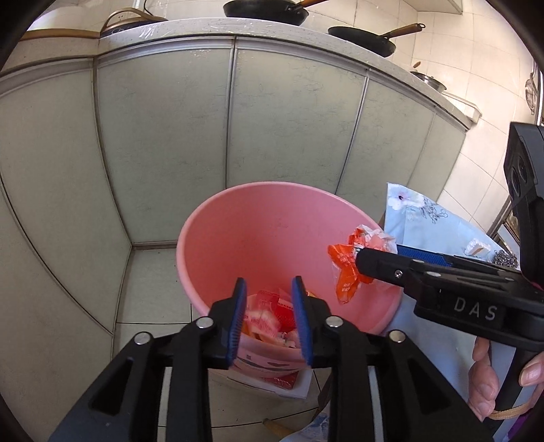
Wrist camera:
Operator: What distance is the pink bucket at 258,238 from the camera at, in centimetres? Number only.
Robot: 31.7
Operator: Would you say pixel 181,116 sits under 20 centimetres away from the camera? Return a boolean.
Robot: false
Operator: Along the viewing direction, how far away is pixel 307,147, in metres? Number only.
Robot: 0.605
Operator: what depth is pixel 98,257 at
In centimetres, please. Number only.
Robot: 43.5
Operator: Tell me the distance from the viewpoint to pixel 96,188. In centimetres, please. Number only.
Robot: 42.6
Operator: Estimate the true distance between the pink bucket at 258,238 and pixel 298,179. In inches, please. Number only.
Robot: 16.6
